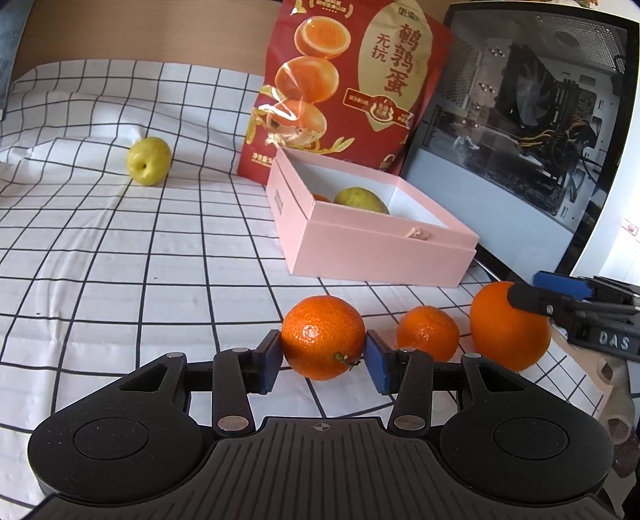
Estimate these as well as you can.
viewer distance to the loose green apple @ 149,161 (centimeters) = 29.4
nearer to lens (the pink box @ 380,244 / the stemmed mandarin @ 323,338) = stemmed mandarin
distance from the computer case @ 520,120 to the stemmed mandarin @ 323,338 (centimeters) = 41.8
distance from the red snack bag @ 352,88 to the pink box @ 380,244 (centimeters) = 25.3
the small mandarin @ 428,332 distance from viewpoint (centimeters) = 18.4
